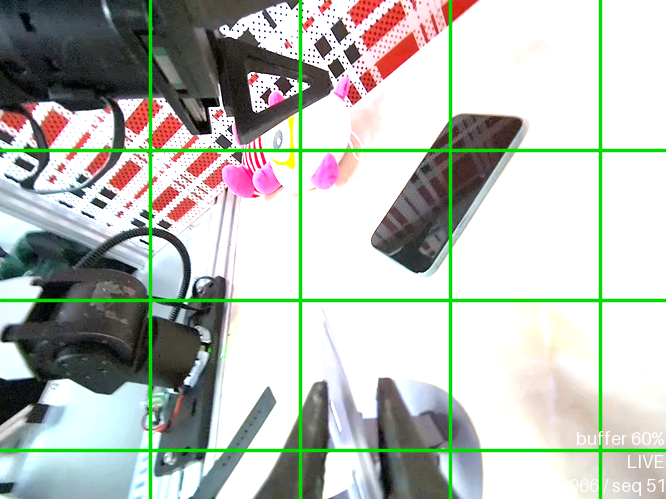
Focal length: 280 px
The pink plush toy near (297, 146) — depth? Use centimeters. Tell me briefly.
The camera is separated from the pink plush toy near (297, 146) by 30.8cm.

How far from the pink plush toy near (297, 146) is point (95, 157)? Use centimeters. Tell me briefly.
The 3D distance between point (95, 157) and the pink plush toy near (297, 146) comes to 40.3cm.

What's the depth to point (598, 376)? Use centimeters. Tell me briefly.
The z-distance from the camera to point (598, 376) is 13.3cm.

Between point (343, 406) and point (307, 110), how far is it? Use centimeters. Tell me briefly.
As the crow flies, point (307, 110) to point (343, 406) is 28.8cm.

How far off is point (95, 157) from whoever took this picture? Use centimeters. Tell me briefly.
The distance from the camera to point (95, 157) is 49.2cm.

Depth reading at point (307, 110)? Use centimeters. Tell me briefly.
The distance from the camera to point (307, 110) is 30.6cm.

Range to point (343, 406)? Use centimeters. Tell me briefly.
Seen from the camera, point (343, 406) lies at a depth of 8.9cm.

